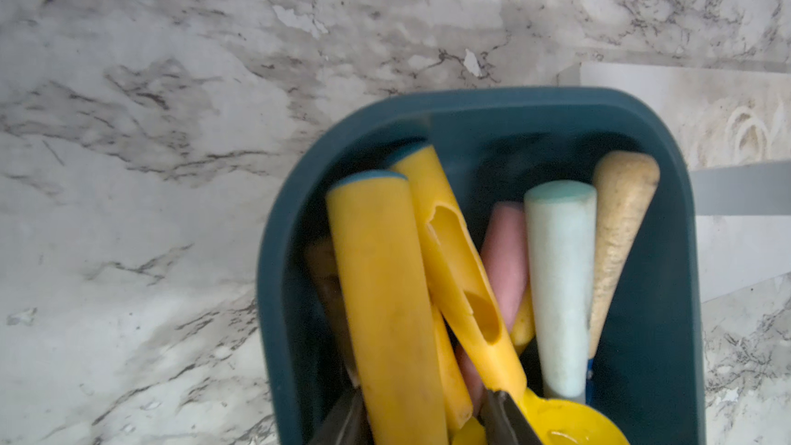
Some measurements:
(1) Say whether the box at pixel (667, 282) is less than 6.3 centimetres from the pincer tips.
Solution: No.
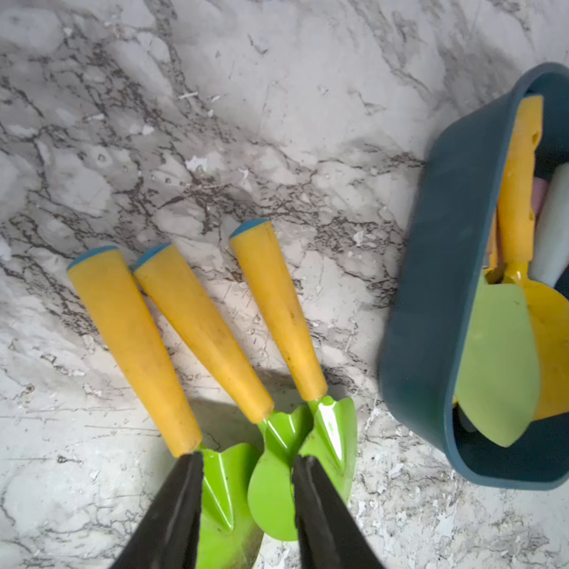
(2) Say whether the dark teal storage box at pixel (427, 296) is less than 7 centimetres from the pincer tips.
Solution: No.
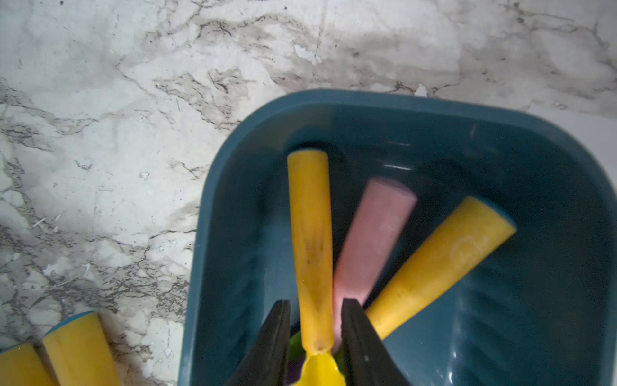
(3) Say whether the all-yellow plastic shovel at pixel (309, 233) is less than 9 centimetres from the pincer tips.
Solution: Yes.
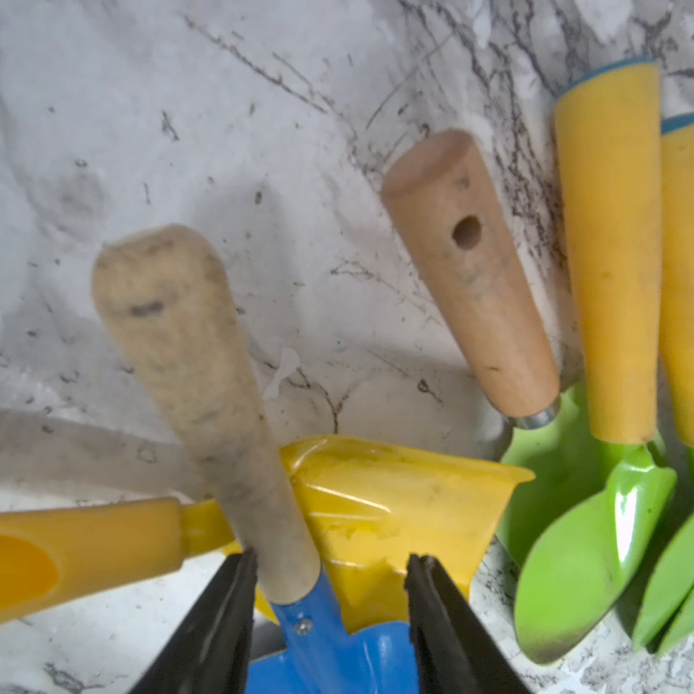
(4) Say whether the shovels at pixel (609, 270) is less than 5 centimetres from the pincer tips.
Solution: No.
